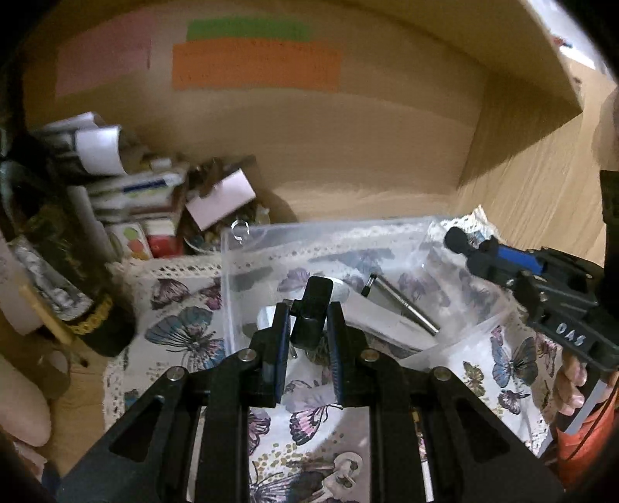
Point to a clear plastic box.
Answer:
(232, 271)

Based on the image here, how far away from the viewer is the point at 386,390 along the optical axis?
5.9 cm

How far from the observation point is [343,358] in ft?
0.26

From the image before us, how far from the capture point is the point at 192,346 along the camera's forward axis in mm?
188

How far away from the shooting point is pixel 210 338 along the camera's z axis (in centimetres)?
19.9

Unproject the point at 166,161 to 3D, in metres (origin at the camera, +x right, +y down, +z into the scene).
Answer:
(-0.155, -0.097, 0.212)

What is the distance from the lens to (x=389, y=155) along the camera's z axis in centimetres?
35.2

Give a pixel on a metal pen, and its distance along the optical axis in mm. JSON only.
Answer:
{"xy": [416, 314], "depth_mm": 238}

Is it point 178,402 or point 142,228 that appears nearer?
point 178,402

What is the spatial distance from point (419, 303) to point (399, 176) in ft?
0.75

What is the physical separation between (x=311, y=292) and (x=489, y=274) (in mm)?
127

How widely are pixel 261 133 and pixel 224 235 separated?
0.15 m

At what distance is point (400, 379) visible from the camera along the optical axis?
0.210 feet

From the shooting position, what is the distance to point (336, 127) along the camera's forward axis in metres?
0.30

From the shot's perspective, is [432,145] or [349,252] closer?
[349,252]

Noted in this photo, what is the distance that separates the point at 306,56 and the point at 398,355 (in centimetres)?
35.1

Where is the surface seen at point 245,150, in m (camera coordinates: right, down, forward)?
(-0.083, -0.128, 0.281)

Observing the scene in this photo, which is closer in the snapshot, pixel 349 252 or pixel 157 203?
pixel 157 203

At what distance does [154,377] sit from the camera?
15.7 cm
